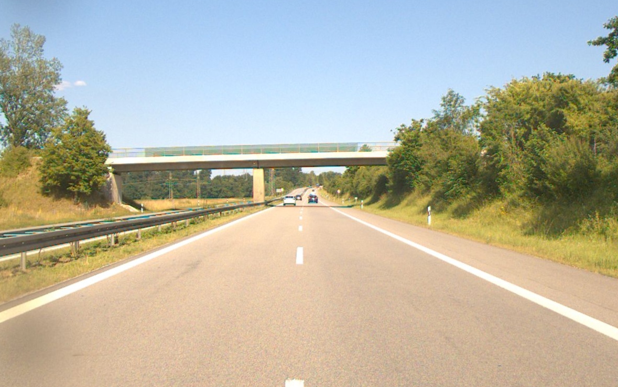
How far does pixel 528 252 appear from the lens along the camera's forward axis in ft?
75.9

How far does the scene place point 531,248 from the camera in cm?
2369

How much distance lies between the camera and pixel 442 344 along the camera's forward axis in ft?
28.7

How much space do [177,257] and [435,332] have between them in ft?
39.0

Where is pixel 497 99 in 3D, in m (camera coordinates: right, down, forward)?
(11.90, -5.66, 53.14)

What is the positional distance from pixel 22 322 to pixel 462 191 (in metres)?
48.3

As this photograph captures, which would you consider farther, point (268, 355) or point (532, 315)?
point (532, 315)

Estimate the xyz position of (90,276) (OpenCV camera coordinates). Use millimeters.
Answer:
(-3964, 1446, 15521)

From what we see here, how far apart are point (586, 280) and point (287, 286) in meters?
5.49

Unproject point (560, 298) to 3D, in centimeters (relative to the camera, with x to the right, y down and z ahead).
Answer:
(380, 151, 1272)

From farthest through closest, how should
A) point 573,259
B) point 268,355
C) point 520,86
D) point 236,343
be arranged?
point 520,86 > point 573,259 > point 236,343 > point 268,355

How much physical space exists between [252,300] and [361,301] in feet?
5.18

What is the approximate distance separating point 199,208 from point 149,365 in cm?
3657

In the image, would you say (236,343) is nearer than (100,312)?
Yes

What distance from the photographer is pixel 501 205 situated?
139 feet

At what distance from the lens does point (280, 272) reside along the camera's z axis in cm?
1667

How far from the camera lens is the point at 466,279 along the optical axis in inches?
609

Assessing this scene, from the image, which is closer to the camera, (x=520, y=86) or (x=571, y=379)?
(x=571, y=379)

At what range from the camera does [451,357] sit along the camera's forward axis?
26.4 ft

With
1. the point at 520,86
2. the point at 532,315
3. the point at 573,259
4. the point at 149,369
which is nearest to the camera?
the point at 149,369

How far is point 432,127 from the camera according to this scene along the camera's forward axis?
71862mm

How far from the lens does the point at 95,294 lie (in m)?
13.0

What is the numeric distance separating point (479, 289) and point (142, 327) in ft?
20.1
